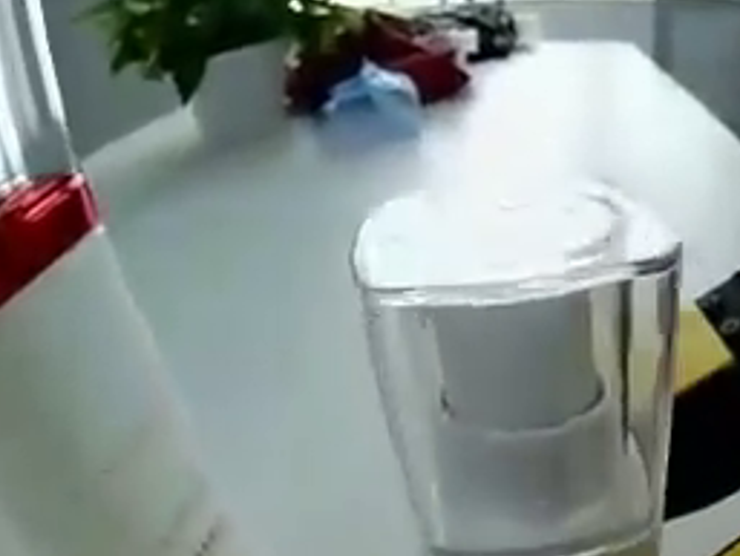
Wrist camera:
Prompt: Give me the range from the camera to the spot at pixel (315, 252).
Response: 0.387m

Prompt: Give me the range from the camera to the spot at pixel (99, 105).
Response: 2.438m

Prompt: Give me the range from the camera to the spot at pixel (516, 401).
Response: 0.058m

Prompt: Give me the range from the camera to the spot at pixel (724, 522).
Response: 0.144m

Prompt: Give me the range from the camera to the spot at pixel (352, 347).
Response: 0.274m

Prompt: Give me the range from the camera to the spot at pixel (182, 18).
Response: 0.730m

